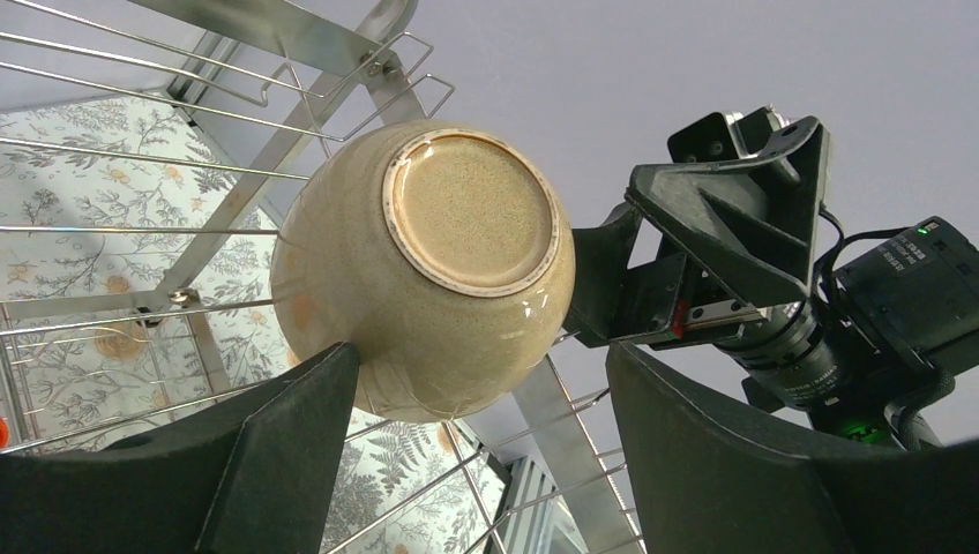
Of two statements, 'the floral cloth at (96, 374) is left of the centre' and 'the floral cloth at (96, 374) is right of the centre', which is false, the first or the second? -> the second
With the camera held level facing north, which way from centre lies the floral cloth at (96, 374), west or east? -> west
